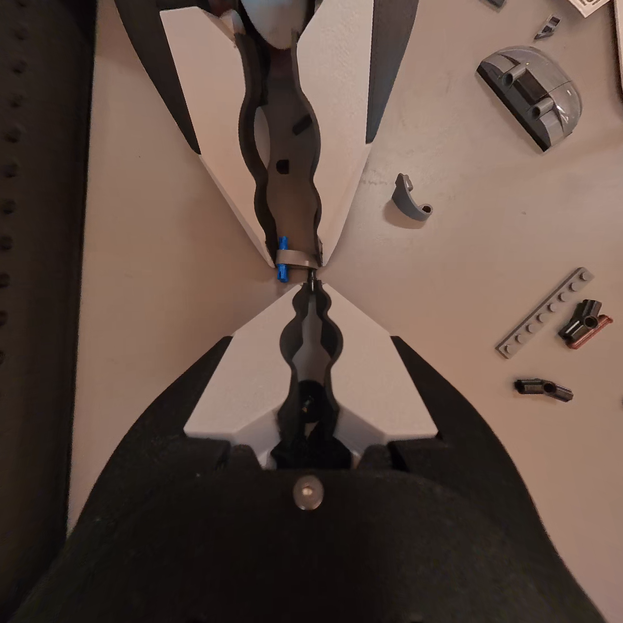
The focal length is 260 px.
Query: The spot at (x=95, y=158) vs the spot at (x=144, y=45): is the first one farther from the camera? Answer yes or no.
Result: Yes
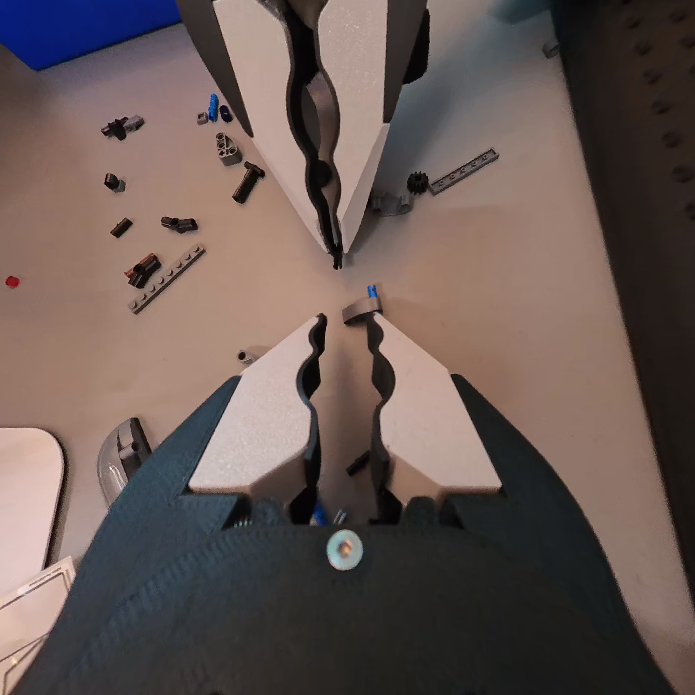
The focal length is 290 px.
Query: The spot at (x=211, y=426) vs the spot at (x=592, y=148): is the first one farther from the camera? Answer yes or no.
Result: No
